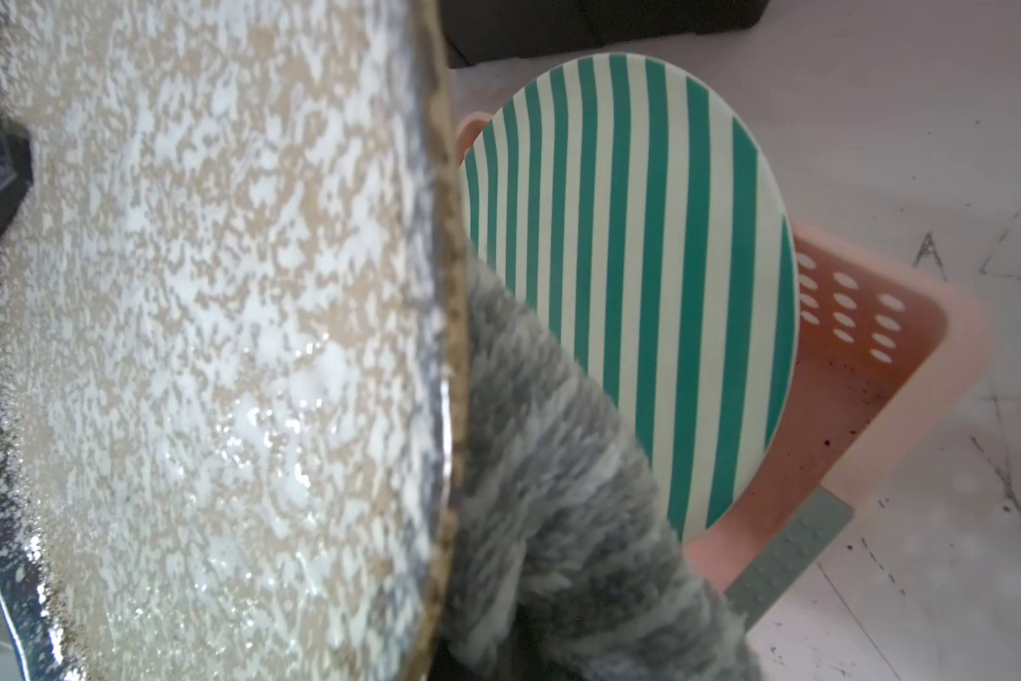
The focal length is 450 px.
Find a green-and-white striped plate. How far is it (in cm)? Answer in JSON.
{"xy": [625, 217], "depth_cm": 21.3}
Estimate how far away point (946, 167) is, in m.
0.203
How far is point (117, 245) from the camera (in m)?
0.132
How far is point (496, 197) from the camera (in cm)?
28.7
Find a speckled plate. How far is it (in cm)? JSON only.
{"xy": [210, 308], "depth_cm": 10.2}
